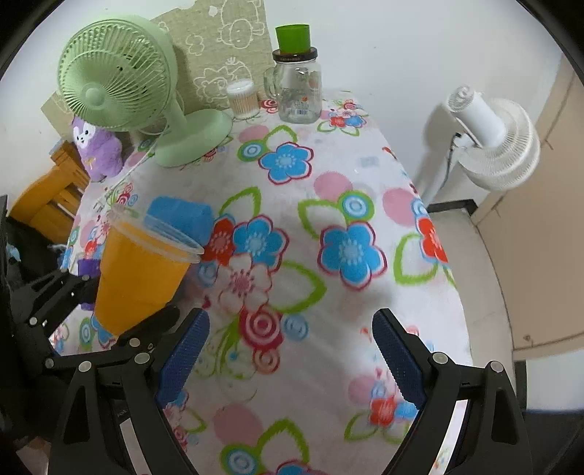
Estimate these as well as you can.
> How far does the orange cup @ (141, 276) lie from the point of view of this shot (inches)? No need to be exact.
That's 4 inches.
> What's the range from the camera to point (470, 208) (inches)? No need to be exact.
40 inches from the camera.
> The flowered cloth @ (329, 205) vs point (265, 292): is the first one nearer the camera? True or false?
False
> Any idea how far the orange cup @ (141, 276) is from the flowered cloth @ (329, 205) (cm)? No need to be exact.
It comes to 24 centimetres.
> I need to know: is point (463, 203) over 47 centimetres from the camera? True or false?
True
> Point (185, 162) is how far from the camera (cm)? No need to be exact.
Somewhere near 36 centimetres.
